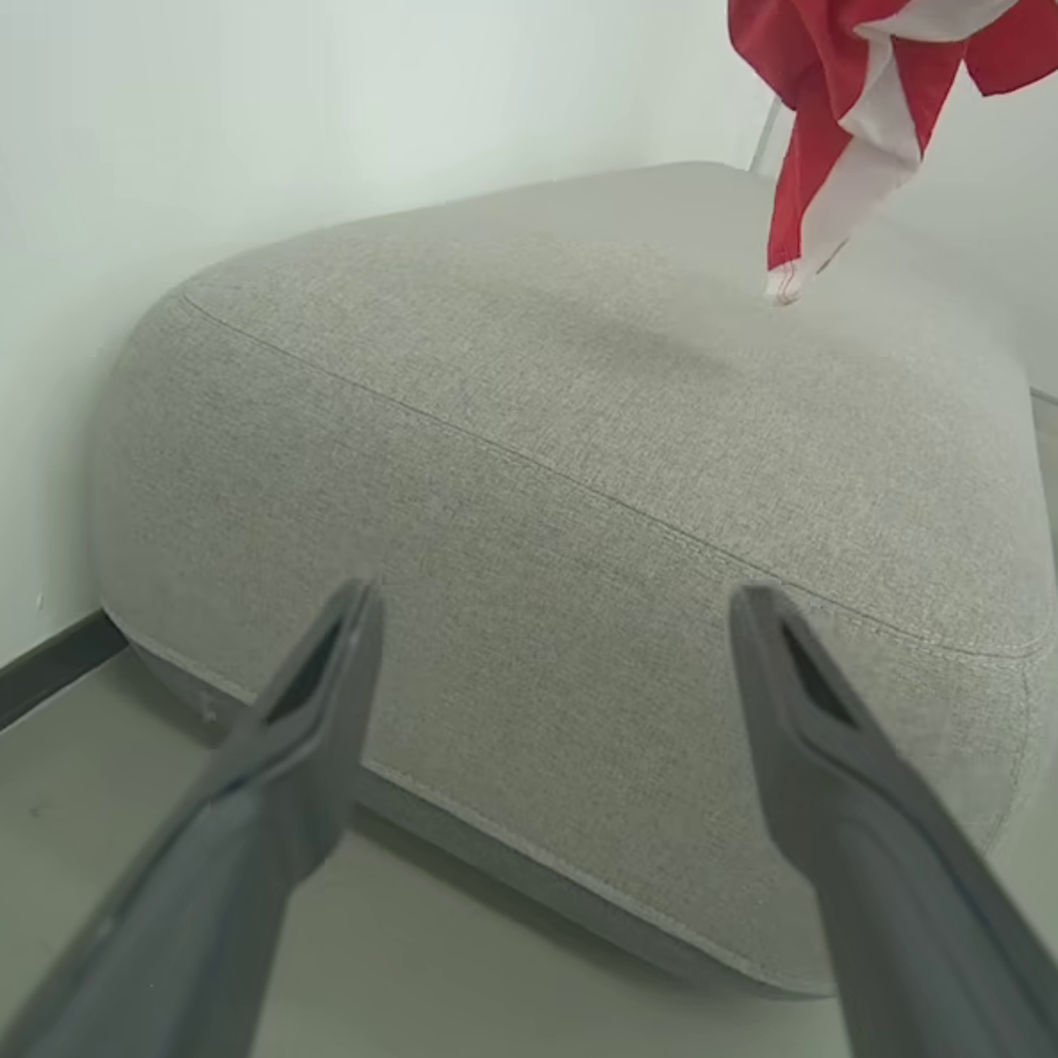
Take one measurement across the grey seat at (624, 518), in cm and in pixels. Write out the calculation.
Actual span ≈ 52.0 cm
Edges: (190, 280), (1050, 752)
Span in the image = √((1050 − 190)² + (752 − 280)²) = 981 px
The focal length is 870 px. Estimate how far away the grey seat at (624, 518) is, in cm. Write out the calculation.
Distance = focal length × actual span ÷ span in the image = 870 × 52.0 ÷ 981 = 46.1 cm
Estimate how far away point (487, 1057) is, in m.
0.52
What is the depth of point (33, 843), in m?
0.53
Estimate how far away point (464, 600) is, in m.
0.44
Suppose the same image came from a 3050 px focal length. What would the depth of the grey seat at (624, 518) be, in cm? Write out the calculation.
Distance = focal length × actual span ÷ span in the image = 3050 × 52.0 ÷ 981 = 161.7 cm
